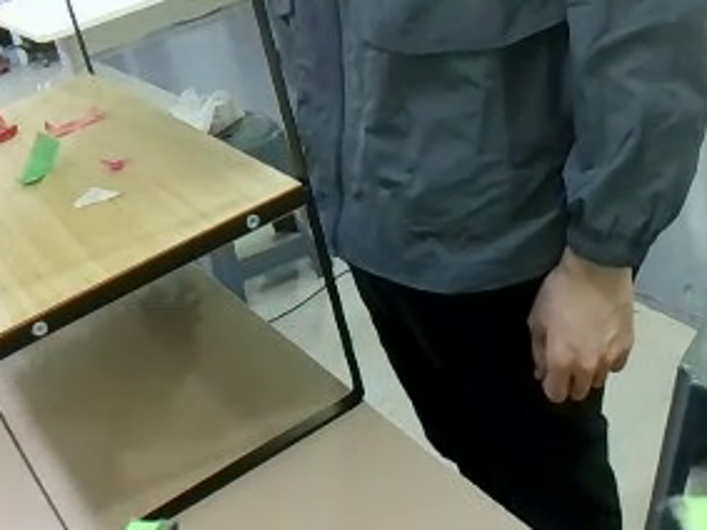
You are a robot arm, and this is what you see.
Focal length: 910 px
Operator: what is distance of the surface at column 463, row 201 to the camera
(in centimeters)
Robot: 65.9cm from the camera.
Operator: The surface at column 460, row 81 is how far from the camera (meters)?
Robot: Looks like 0.614m.
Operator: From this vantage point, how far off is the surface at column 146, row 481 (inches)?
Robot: About 22.2in from the camera.
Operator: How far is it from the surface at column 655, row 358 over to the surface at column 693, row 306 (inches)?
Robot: approx 9.4in
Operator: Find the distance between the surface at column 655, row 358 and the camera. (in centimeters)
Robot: Looks like 172.9cm.
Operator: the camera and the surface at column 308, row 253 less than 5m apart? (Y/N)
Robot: Y
